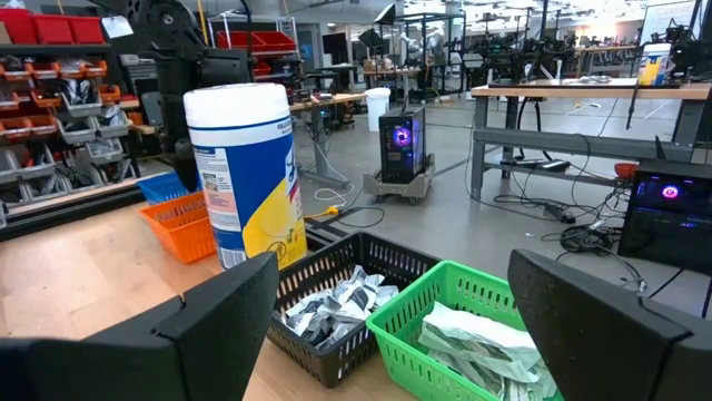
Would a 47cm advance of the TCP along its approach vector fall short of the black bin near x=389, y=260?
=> No.
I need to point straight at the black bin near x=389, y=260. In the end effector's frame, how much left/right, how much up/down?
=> Right: 2.1cm and down: 13.3cm.
